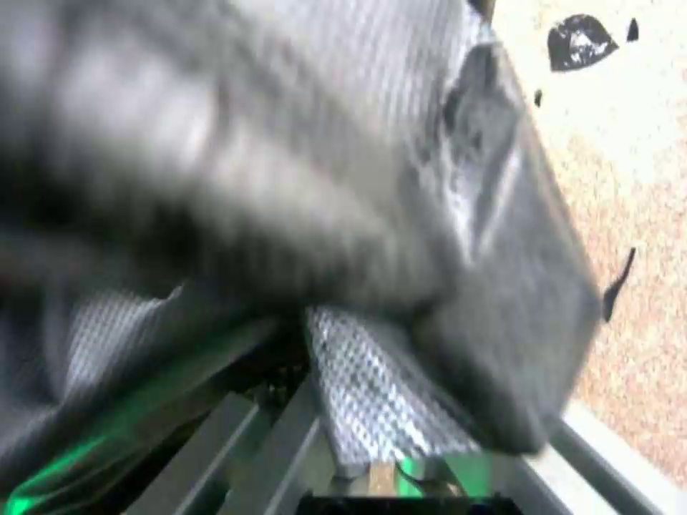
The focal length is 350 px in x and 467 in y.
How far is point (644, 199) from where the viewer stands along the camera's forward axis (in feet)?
1.009

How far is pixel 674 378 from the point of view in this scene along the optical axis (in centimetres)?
28.0

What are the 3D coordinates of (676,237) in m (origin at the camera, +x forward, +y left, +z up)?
(0.298, -0.291, 0.015)

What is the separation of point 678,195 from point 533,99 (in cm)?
13.9

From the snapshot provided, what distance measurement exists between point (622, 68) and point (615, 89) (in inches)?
0.72

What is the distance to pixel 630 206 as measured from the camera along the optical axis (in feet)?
1.014

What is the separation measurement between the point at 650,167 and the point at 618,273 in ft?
0.274

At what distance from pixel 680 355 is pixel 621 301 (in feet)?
0.166

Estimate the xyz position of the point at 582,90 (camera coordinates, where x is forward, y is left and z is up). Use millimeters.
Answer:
(336, -235, 126)

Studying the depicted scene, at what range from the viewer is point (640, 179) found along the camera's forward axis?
31.1 cm

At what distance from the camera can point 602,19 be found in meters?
0.344

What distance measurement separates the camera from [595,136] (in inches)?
12.83

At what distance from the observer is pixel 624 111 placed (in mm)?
325

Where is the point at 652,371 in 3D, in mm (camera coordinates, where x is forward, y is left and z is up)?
(284, -257, -70)

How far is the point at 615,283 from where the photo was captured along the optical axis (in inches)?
11.76

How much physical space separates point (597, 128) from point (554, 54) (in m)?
0.072

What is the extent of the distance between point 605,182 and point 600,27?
126mm

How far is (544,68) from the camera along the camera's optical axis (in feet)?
1.137
